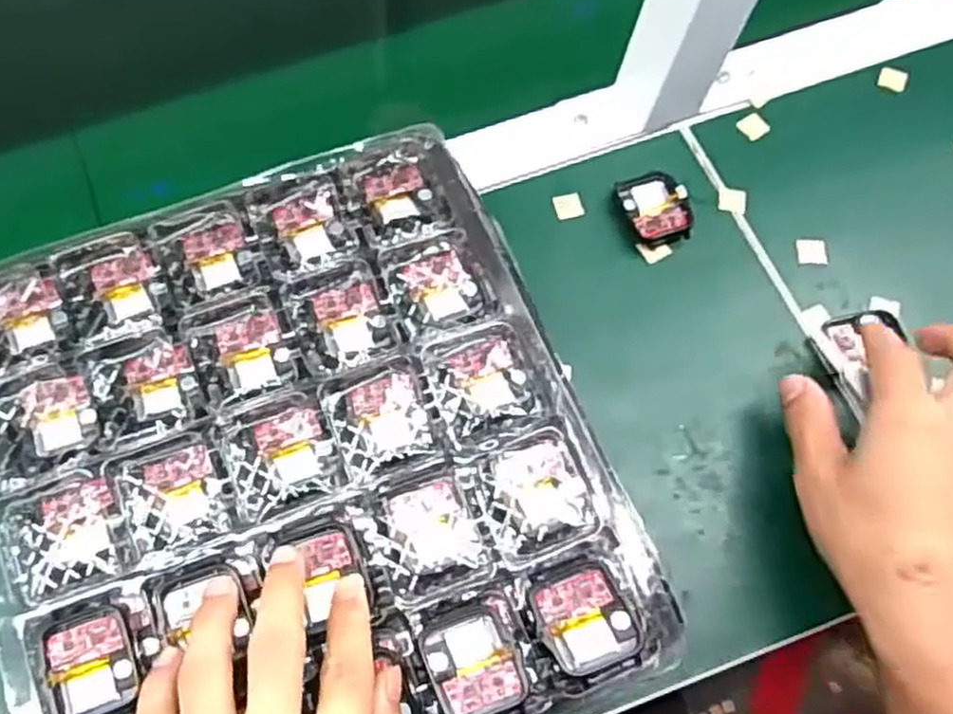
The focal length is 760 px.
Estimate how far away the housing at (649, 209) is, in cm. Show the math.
Edge pixels: (645, 175), (666, 244)
True span ~ 4.3 cm
Span in the image = sqrt((666 - 645)**2 + (244 - 175)**2) = 72 px
Depth = focal length * true span / span in the image = 760 * 4.3 / 72 = 45.4 cm
